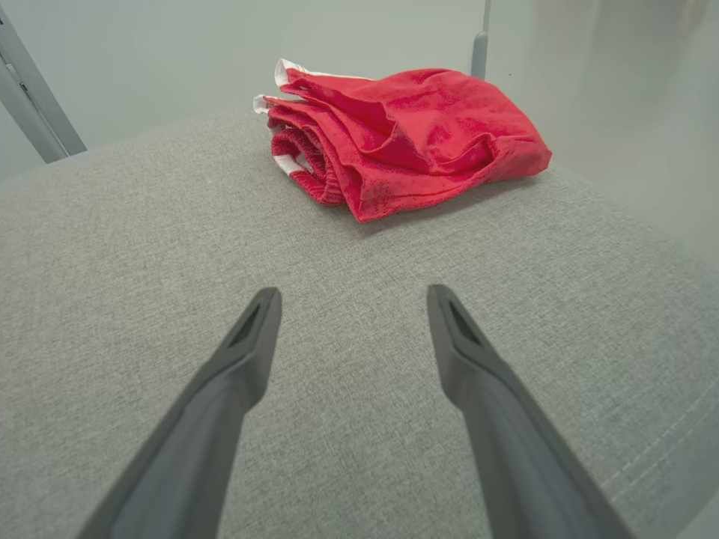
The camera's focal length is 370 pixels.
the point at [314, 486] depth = 0.141 meters
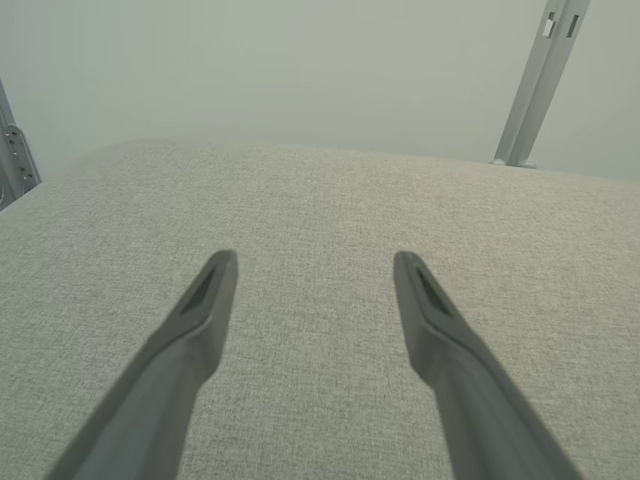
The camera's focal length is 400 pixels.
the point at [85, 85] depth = 0.653 meters
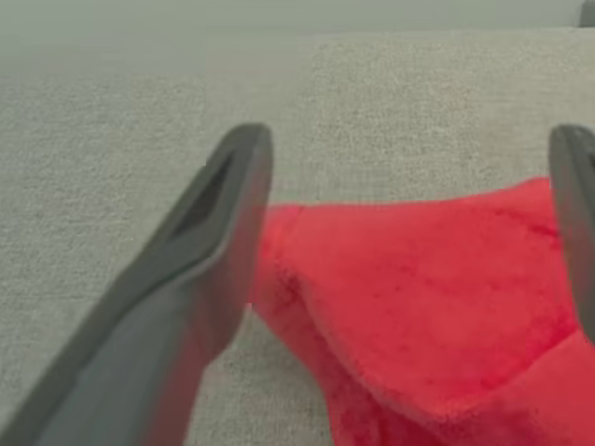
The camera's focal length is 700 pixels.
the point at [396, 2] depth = 0.662 meters
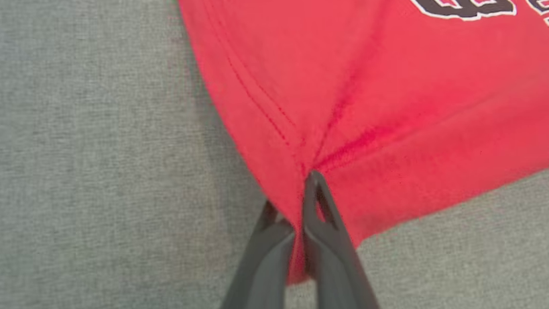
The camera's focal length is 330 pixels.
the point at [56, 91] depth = 0.143 meters
